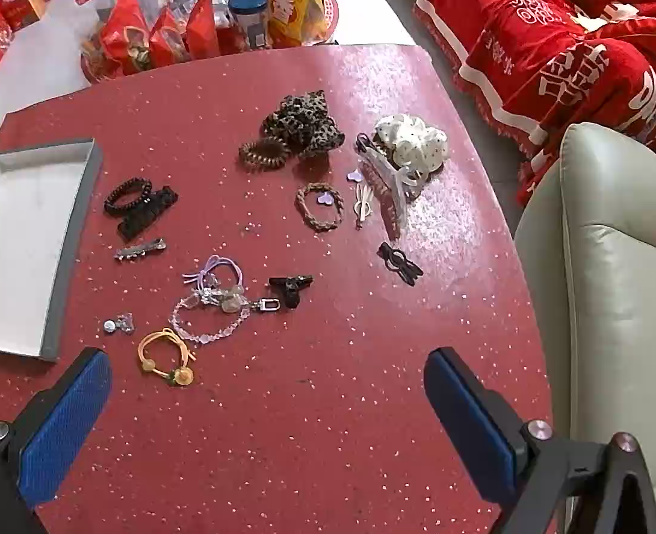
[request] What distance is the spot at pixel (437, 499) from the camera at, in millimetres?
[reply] 313 millimetres.
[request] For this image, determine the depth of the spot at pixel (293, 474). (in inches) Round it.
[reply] 12 inches.
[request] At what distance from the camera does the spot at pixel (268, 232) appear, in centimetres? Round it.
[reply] 40 centimetres.
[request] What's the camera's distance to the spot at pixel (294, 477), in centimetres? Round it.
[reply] 31 centimetres.
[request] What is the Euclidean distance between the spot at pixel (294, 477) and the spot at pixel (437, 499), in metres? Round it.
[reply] 0.15 metres.
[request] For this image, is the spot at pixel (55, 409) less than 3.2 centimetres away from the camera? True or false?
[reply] False.
